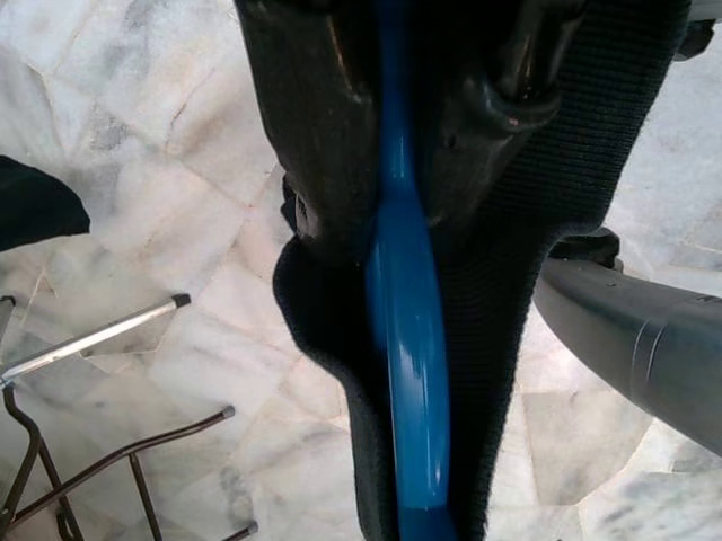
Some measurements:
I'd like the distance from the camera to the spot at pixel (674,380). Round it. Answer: Roughly 0.25 m.
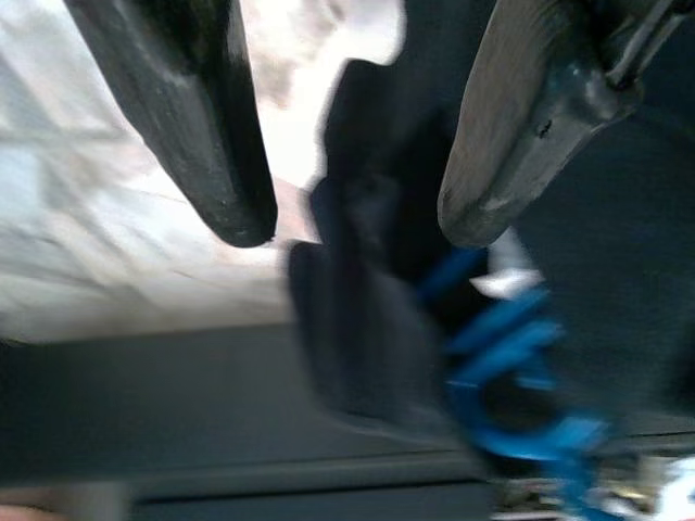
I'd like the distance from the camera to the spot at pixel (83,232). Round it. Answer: Roughly 1.00 m.
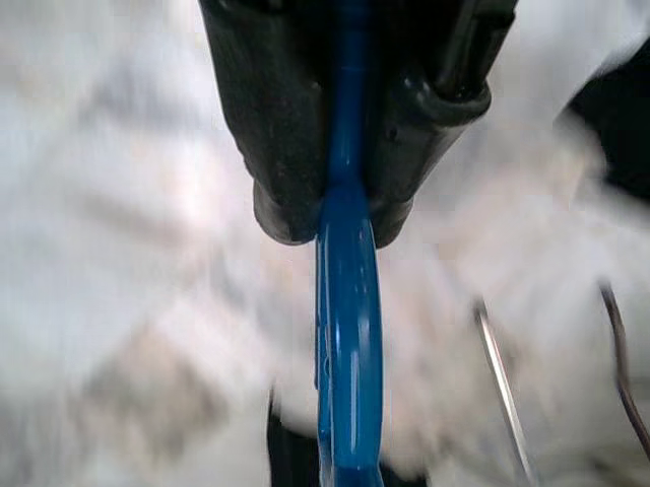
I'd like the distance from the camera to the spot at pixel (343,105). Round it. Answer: Roughly 0.06 m.
